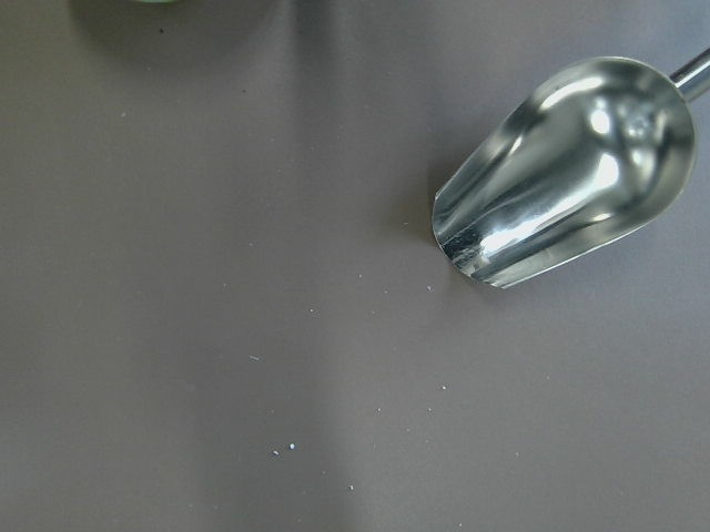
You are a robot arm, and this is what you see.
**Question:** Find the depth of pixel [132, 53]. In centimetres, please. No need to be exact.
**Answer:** 32 centimetres.

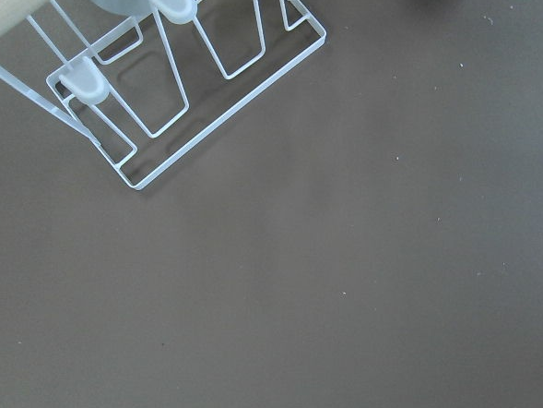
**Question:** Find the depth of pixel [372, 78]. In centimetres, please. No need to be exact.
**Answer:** 40 centimetres.

